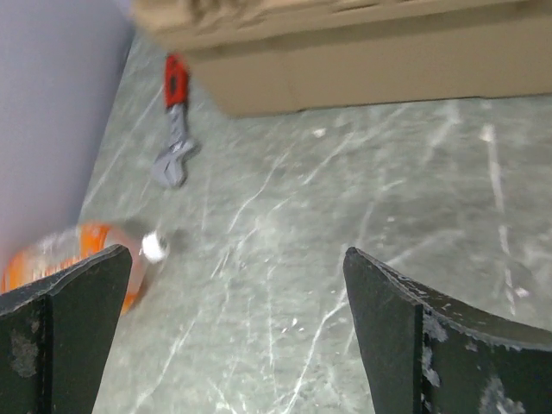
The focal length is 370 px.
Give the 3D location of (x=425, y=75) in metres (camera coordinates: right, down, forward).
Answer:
(0.151, -0.133, 0.386)

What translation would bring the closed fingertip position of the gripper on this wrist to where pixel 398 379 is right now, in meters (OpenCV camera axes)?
(0.048, 0.026, -0.052)

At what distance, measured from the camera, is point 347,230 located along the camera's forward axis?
399mm

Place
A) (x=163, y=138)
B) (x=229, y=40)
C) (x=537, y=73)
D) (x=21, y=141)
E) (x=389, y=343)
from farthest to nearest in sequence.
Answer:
(x=163, y=138)
(x=21, y=141)
(x=537, y=73)
(x=229, y=40)
(x=389, y=343)

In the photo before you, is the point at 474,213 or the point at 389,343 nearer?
the point at 389,343

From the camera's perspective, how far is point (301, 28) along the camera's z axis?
12.19 inches

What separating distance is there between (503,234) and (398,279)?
0.31 m

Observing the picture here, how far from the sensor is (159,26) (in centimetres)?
31.8

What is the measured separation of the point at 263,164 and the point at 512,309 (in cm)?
28.9

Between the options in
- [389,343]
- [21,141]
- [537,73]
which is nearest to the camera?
[389,343]

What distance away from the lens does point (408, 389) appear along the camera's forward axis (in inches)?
3.56

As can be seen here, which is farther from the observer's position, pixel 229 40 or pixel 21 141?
pixel 21 141

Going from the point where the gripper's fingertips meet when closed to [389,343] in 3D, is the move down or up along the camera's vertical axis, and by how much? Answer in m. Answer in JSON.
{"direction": "down", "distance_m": 0.019}

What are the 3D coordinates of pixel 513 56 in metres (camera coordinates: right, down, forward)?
(0.215, -0.136, 0.350)

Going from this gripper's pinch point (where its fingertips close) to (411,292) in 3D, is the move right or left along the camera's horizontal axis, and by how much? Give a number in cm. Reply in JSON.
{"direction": "right", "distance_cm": 5.1}

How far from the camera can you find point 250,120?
0.49 metres

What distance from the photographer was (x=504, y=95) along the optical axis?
0.41 metres

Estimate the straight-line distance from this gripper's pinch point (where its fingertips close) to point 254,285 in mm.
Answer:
260

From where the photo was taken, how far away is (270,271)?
40.2cm

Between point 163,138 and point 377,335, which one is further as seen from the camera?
point 163,138

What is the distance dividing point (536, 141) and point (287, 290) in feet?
0.96

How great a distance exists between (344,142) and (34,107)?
392mm

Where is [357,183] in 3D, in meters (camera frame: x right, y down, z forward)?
(0.089, -0.026, 0.417)

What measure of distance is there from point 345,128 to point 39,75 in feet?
1.30

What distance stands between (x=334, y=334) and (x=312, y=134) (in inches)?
9.03

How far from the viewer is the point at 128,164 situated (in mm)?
509

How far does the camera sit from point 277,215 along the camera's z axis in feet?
1.39
